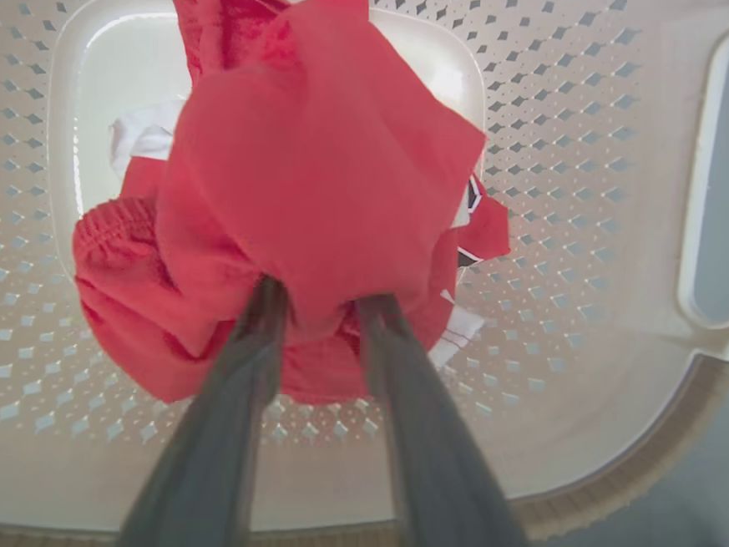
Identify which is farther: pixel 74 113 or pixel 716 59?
pixel 74 113

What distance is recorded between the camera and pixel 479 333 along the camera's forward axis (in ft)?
0.79

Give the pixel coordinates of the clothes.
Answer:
(316, 159)

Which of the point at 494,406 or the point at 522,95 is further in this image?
the point at 522,95

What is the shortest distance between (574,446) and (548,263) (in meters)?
0.10

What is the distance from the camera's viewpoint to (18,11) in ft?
0.51

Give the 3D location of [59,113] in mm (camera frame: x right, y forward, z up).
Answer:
(-161, 200, 85)

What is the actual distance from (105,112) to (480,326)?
0.25 meters

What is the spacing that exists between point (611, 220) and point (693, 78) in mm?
64

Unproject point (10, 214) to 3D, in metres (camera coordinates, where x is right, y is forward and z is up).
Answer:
(-0.165, 0.176, 0.027)

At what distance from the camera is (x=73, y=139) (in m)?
0.21

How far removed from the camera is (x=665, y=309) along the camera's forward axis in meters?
0.17

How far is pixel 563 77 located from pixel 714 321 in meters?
0.13

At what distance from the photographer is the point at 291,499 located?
0.450ft

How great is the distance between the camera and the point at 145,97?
8.54 inches

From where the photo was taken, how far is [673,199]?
170 millimetres

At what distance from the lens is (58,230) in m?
0.20

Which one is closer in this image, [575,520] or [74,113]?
[575,520]
